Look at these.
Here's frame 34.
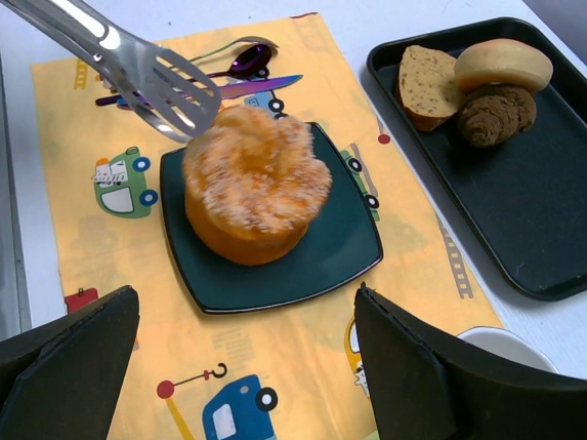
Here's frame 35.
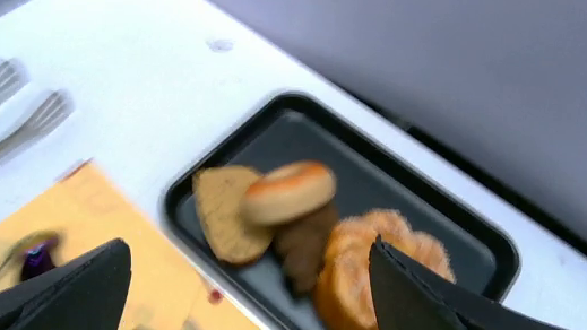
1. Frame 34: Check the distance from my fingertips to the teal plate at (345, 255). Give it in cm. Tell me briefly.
My estimate: 22.3 centimeters.
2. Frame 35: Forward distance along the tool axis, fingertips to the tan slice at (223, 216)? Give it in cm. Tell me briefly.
20.4 centimeters forward.
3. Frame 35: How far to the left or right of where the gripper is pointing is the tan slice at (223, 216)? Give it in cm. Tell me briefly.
Probably 4.3 centimeters to the left.
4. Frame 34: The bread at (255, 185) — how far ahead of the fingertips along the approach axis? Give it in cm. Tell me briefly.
Close to 15.3 centimeters.
